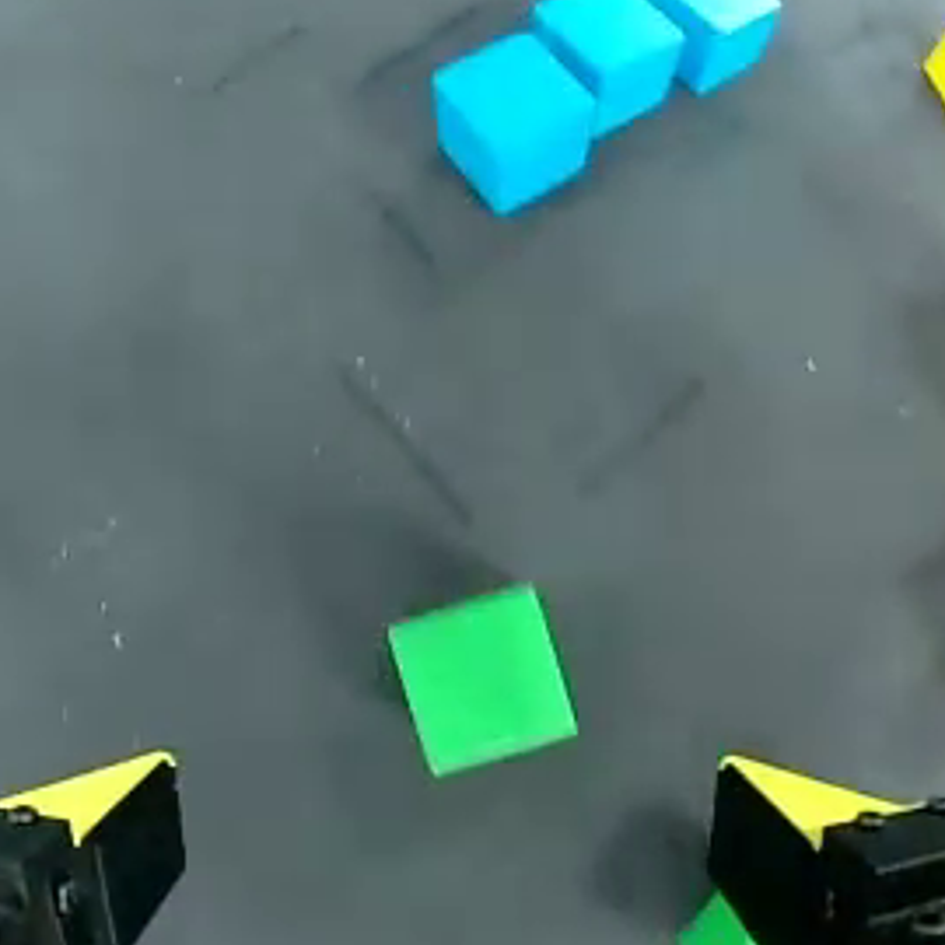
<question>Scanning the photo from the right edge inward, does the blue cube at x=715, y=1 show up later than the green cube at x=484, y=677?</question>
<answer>no</answer>
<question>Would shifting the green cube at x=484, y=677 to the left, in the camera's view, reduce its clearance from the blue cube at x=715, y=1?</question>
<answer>no</answer>
